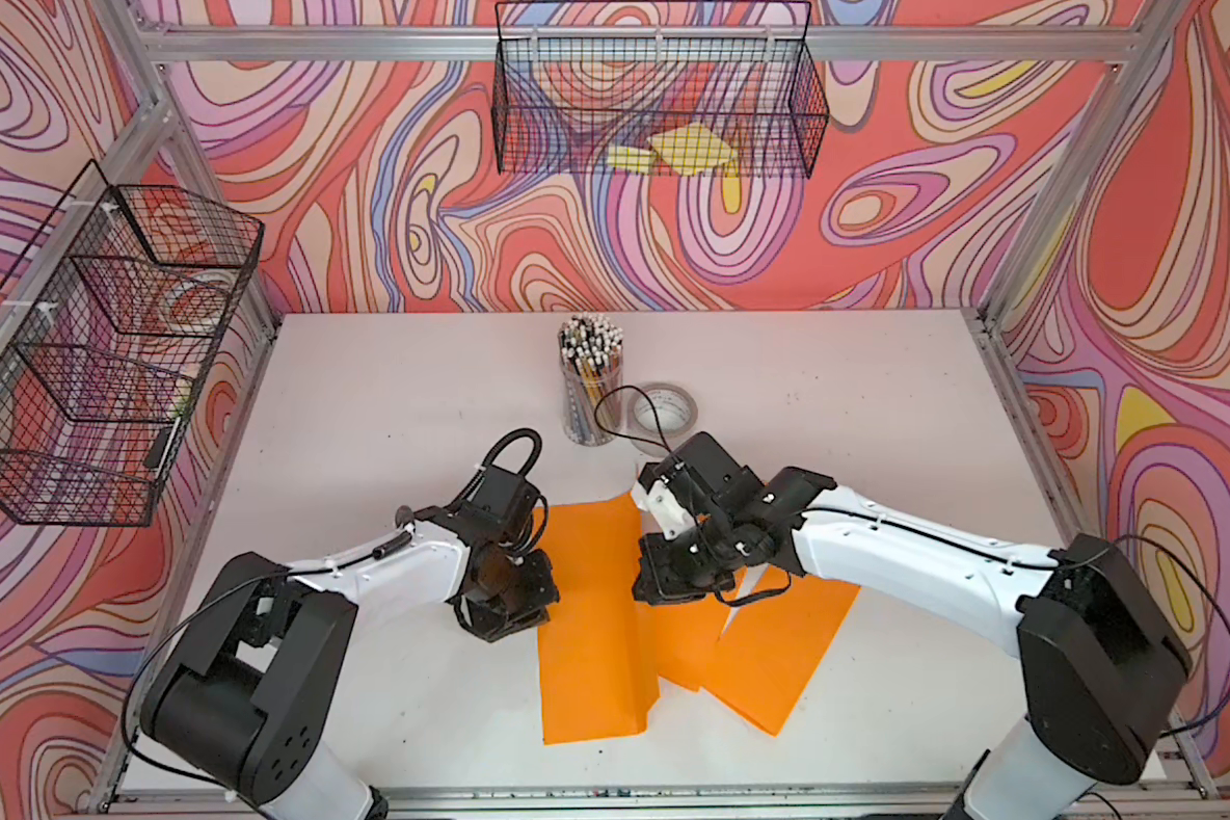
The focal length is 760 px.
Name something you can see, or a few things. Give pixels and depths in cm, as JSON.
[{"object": "yellow sticky notes", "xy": [694, 149], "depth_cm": 93.4}]
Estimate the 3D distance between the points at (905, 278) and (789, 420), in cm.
33.9
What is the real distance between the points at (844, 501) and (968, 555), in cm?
10.4
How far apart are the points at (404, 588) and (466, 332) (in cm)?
72.2
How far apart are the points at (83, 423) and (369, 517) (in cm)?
34.4
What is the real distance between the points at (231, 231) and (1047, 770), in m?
0.927
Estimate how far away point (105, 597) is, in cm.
86.8
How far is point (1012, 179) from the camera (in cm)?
109.1
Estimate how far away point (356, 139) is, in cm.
103.0
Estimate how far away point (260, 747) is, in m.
0.445
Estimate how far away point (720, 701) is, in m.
0.849
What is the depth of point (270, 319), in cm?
124.3
